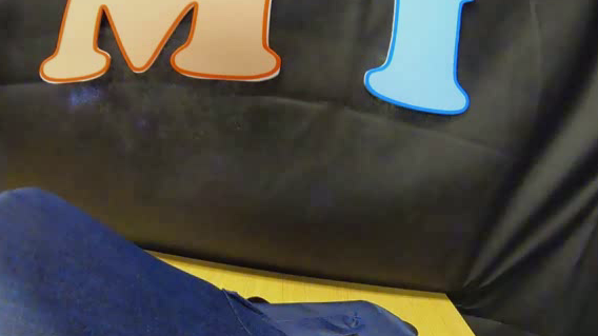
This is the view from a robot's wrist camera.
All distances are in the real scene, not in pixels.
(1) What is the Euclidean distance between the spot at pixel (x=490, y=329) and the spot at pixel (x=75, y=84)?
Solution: ~102.1 cm.
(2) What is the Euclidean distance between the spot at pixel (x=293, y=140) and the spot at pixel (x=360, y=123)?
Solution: ~10.7 cm.
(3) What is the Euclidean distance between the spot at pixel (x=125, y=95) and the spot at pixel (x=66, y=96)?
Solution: ~12.1 cm.
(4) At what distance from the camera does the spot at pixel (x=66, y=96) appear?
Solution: ~47.5 cm.
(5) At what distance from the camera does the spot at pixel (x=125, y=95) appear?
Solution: ~48.5 cm.
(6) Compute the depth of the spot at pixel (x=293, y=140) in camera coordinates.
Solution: ~51.5 cm.
